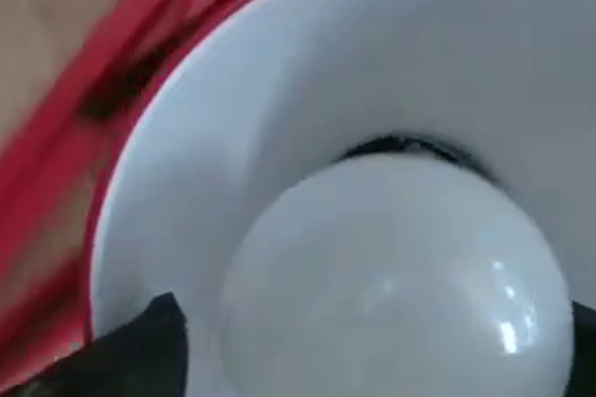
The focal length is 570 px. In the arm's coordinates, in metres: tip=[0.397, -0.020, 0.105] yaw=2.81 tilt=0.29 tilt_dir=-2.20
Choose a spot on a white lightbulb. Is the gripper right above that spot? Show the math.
White lightbulb: pixel (396, 329)
Going straight down, the gripper lands at: (370, 323)
Gap right in the picture ≈ 0.000 m
Gap up in the picture ≈ 0.005 m
Picture right, in the arm's axes = (cos(yaw), sin(yaw)) = (cos(2.81), sin(2.81)) = (-0.946, 0.326)
Picture up, in the arm's axes = (-sin(yaw), cos(yaw)) = (-0.326, -0.946)
Move = gap right × picture right + gap up × picture up = 0.000 × (-0.946, 0.326) + 0.005 × (-0.326, -0.946) = (-0.002, -0.005) m
Target = tip + move = (0.397, -0.020) + (-0.002, -0.005) = (0.395, -0.025) m
Distance to move = √((-0.002)² + (-0.005)²) = 0.005 m
Lined up (within 0.02 m)? 0.005 < 0.02, so yes
